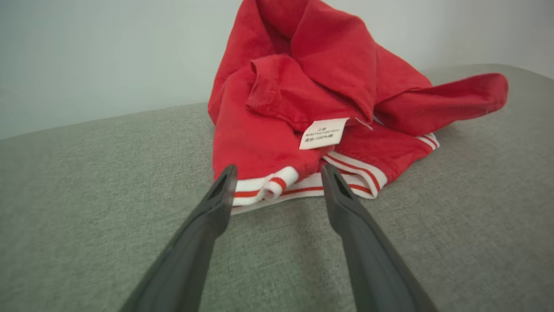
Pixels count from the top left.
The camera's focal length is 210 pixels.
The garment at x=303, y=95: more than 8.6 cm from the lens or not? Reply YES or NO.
YES
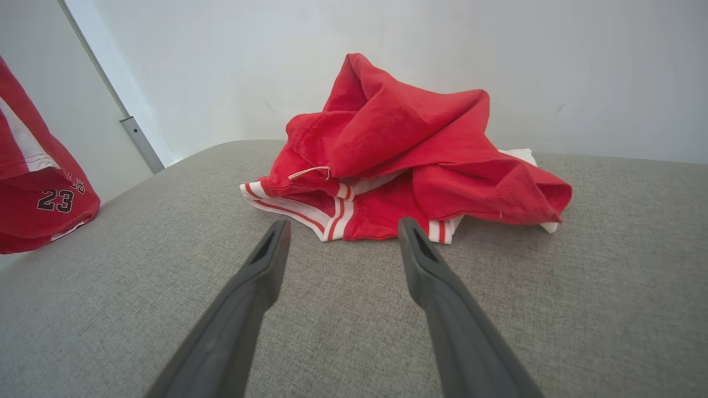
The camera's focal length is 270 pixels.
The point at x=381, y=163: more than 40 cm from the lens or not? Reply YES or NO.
NO
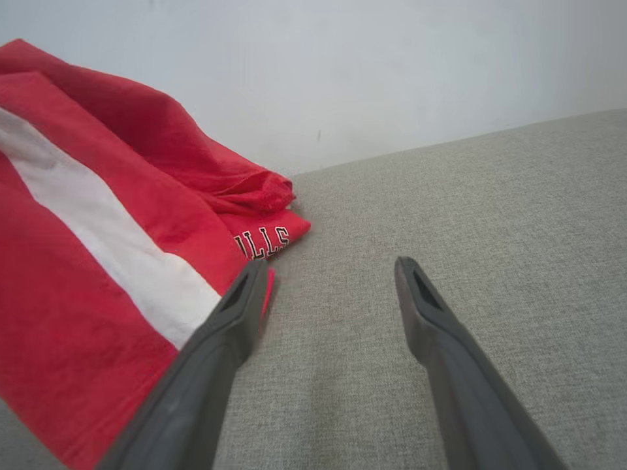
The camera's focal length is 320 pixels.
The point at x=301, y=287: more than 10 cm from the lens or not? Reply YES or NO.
YES
